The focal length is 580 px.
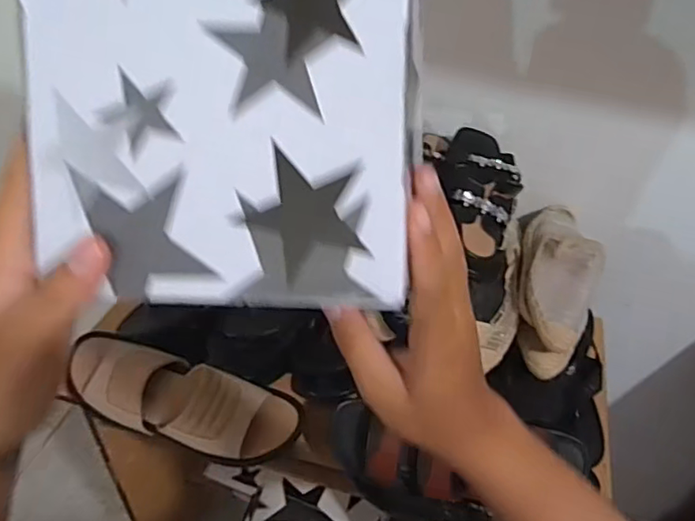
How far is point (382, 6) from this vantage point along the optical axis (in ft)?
0.694

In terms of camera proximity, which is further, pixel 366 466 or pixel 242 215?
pixel 366 466

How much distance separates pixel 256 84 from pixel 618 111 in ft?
2.683

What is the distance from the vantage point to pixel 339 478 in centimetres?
78.4

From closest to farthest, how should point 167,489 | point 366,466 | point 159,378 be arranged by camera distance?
point 366,466 < point 159,378 < point 167,489

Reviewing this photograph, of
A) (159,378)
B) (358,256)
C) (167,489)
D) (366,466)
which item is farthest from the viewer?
(167,489)

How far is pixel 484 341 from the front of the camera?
2.309 ft

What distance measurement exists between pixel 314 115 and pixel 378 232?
5.0 centimetres

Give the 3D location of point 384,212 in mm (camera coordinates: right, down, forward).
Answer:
(15, -18, 223)

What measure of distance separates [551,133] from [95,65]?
86.3cm

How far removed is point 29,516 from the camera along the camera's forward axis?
55.64 inches

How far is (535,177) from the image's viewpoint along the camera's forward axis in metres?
1.005

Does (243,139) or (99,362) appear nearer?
(243,139)

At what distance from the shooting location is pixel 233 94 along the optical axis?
22.6 cm

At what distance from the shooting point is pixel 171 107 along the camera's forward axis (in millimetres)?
231

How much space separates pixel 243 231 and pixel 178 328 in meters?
0.724

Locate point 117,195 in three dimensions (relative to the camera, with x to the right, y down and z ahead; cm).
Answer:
(-8.7, -2.5, 23.8)

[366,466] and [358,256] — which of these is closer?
[358,256]

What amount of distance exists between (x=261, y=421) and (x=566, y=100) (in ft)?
2.233

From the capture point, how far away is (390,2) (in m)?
0.211

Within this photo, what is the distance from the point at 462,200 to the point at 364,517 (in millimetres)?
740

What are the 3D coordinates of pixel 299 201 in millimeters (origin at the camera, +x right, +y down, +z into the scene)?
(-18, -23, 228)

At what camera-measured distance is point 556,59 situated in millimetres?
895
